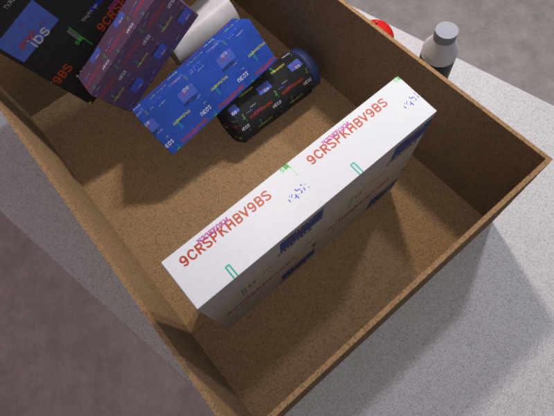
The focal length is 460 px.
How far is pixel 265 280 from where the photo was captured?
49.6cm

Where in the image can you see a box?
[300, 206]

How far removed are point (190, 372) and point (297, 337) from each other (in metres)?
0.196

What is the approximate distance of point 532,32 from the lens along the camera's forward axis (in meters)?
1.688

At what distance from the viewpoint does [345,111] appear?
69.2 centimetres

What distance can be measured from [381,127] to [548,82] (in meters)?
1.489

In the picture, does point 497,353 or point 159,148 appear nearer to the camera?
point 497,353

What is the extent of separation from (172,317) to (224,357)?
86mm

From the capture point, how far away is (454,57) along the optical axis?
24.67 inches

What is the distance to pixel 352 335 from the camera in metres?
0.563

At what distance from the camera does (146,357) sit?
4.389 feet

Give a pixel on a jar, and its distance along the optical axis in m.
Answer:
(271,95), 0.637 m

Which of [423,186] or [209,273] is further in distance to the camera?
[423,186]

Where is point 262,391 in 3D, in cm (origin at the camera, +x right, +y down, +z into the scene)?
(-1.7, 21.9, 54.6)

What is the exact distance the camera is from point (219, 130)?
0.696m

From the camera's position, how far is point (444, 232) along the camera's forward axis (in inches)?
23.82

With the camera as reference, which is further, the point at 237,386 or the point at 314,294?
the point at 314,294

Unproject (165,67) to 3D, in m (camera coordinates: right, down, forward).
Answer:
(-0.185, -0.232, 0.753)

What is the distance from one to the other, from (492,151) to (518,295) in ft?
0.627
